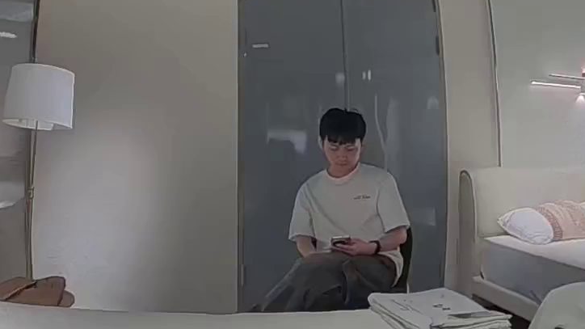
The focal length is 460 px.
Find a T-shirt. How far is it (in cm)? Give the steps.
Location: (358, 206)
Edges: (293, 216), (399, 195)
Size in the image = sqrt((399 - 293)**2 + (216 - 195)**2) = 108 px
True size ~ 48.3 cm
Distance = focal length * true size / size in the image = 460 * 48.3 / 108 = 205.7 cm
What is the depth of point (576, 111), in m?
2.941
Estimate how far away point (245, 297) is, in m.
2.883
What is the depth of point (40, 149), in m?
2.850
